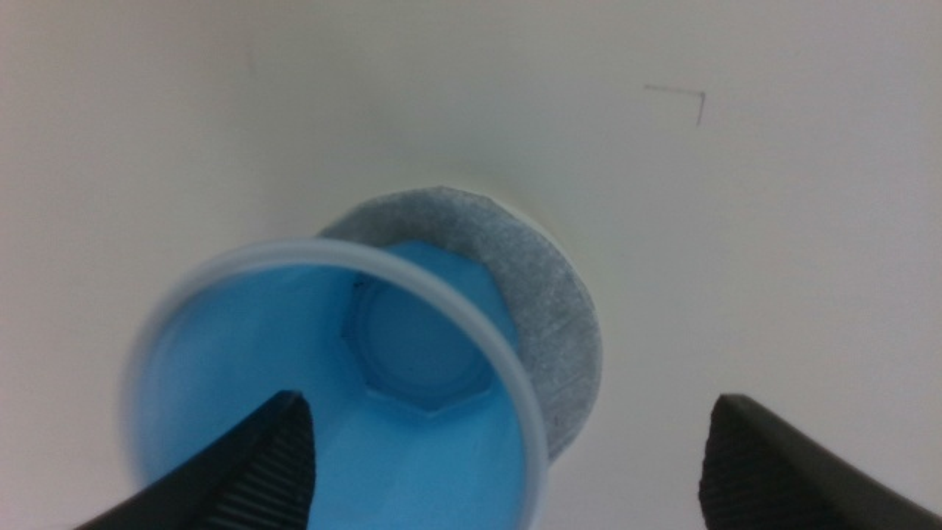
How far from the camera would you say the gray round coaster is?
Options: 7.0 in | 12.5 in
7.0 in
